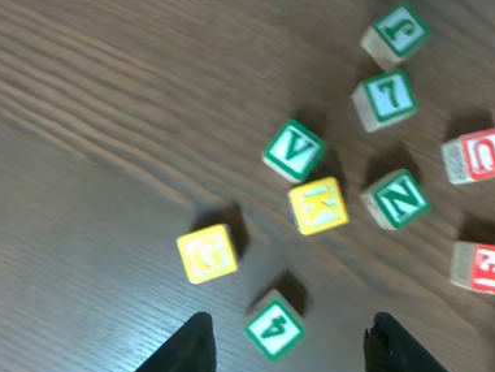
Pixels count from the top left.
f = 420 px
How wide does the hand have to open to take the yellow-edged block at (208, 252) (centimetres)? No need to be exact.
approximately 3 cm
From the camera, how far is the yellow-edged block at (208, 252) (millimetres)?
approximately 261 mm
